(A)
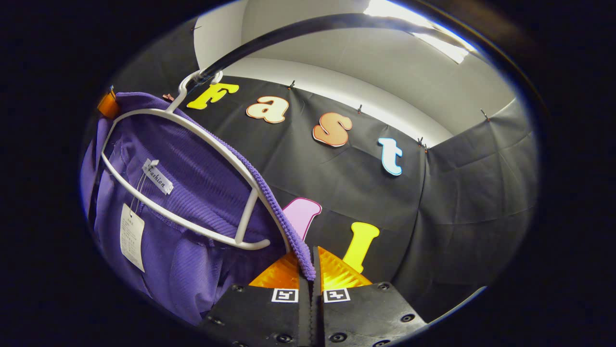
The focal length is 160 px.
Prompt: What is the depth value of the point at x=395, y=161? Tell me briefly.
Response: Approximately 81.7 cm.

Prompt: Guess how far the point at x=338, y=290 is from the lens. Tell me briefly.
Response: Around 6.1 cm.

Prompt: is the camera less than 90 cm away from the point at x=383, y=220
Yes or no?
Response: yes

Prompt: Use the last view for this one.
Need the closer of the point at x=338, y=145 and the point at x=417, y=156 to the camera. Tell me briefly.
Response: The point at x=338, y=145 is in front.

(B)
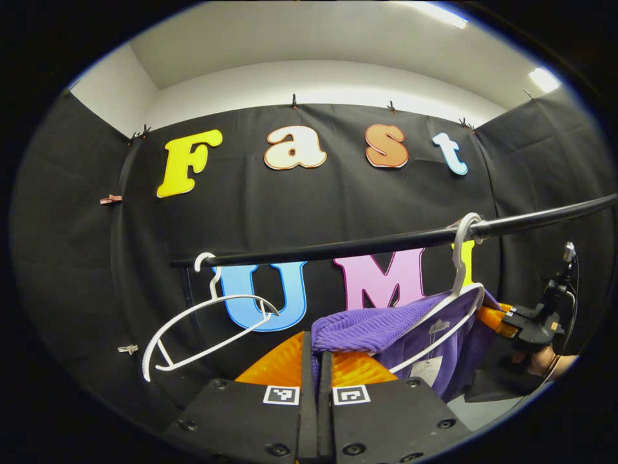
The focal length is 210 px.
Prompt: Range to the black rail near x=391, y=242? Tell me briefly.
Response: Roughly 19.4 cm from the viewpoint.

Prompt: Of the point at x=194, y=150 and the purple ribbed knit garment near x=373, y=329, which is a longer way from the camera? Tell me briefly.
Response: Probably the point at x=194, y=150.

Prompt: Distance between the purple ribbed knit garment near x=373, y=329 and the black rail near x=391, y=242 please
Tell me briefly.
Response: Roughly 10.9 cm in a straight line.

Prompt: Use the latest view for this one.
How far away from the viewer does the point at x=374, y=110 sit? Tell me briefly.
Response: 78.7 cm or so.

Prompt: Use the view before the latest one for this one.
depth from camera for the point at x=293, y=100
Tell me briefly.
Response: That's 79.2 cm.

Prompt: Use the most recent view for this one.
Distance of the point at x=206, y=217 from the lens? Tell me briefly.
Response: About 65.2 cm.

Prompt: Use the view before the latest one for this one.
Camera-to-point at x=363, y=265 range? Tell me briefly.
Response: It's roughly 60.4 cm from the lens.

